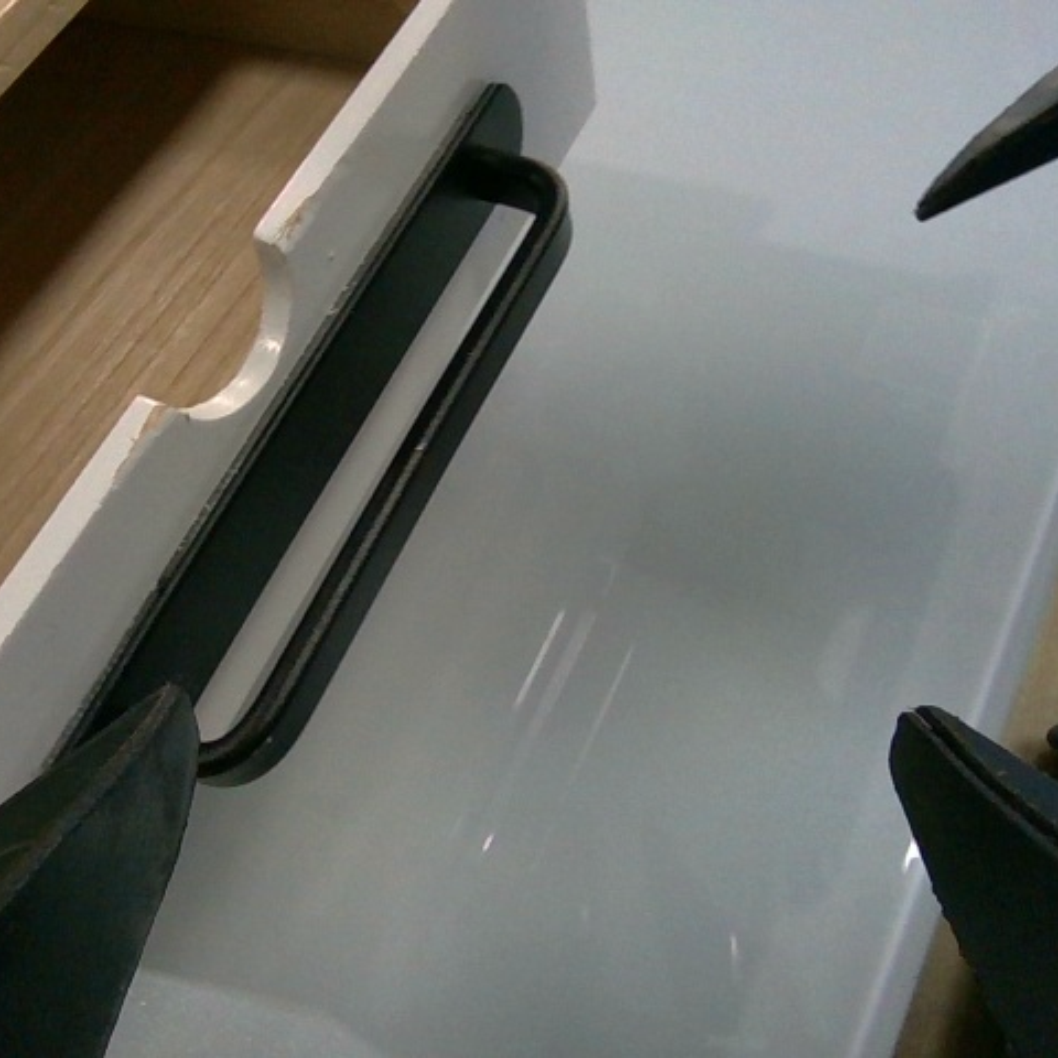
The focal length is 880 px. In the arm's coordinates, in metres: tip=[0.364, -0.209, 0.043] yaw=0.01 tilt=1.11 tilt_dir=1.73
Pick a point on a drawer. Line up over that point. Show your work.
Drawer: at (9, 406)
Spot straight below the gripper: (668, 965)
Error right in the picture: about -0.166 m
Error up in the picture: about 0.136 m
Picture right, in the arm's axes = (cos(yaw), sin(yaw)) = (cos(0.01), sin(0.01)) = (1.000, 0.010)
Picture up, in the arm's axes = (-sin(yaw), cos(yaw)) = (-0.010, 1.000)
Move = error right * picture right + error up * picture up = -0.166 * (1.000, 0.010) + 0.136 * (-0.010, 1.000) = (-0.167, 0.134) m
Goal = tip + move = (0.364, -0.209) + (-0.167, 0.134) = (0.197, -0.075) m
Distance to move = sqrt((-0.167)^2 + 0.134^2) = 0.214 m
Lined up before moving (within 0.02 m)? 0.214 >= 0.02, so no
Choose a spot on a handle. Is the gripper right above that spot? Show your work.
Handle: at (186, 627)
Spot straight below the gripper: (668, 965)
Error right in the picture: about -0.078 m
Error up in the picture: about 0.043 m
Picture right, in the arm's axes = (cos(yaw), sin(yaw)) = (cos(0.01), sin(0.01)) = (1.000, 0.010)
Picture up, in the arm's axes = (-sin(yaw), cos(yaw)) = (-0.010, 1.000)
Move = error right * picture right + error up * picture up = -0.078 * (1.000, 0.010) + 0.043 * (-0.010, 1.000) = (-0.078, 0.042) m
Goal = tip + move = (0.364, -0.209) + (-0.078, 0.042) = (0.286, -0.167) m
Distance to move = sqrt((-0.078)^2 + 0.042^2) = 0.089 m
Lined up (within 0.02 m)? 0.089 >= 0.02, so no
